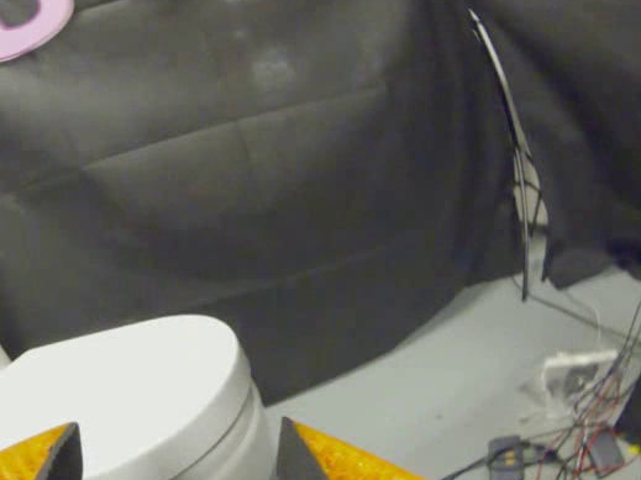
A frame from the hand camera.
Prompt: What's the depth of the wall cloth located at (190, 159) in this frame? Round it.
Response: roughly 74 cm

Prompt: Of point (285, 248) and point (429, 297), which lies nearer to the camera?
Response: point (285, 248)

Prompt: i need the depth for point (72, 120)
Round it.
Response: roughly 64 cm

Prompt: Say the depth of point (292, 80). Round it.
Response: roughly 78 cm

